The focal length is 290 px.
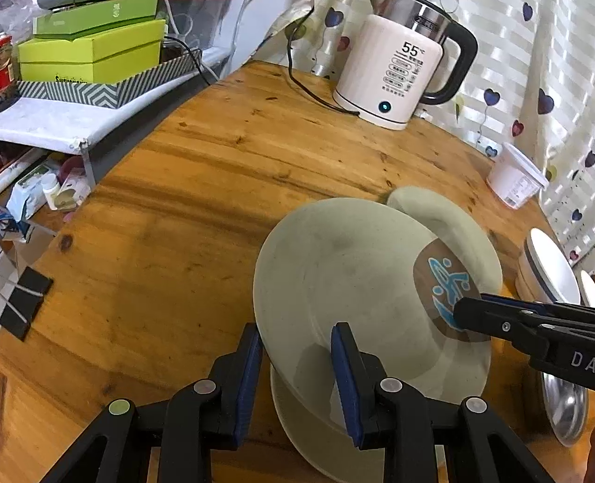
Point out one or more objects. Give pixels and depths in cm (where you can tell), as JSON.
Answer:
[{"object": "binder clip", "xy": [23, 305]}, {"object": "matching plate", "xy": [332, 449], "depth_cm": 10.6}, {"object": "side shelf", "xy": [39, 113]}, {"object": "wooden table", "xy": [203, 206], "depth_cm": 22.2}]

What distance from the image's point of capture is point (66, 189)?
448 millimetres

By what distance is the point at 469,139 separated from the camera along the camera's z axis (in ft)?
2.00

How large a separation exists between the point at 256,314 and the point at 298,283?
29 millimetres

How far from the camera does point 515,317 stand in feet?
0.37

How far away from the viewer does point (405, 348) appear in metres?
0.14

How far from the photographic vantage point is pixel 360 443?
62 millimetres

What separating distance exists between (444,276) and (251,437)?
156 millimetres

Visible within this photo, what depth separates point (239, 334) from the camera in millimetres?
165

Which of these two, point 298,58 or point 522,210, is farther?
point 298,58

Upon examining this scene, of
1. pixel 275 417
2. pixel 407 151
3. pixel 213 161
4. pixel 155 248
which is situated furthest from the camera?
pixel 407 151

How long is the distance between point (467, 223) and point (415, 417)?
11.59 inches

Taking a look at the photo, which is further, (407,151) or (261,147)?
(407,151)

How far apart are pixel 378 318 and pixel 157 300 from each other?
13.4 centimetres

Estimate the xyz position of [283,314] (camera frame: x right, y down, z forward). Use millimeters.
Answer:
(-6, 32, 123)

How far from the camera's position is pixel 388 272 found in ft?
0.56

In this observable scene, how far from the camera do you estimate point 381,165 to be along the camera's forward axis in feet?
1.13

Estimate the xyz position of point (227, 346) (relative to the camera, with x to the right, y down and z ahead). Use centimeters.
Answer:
(-4.2, 6.2, 15.8)
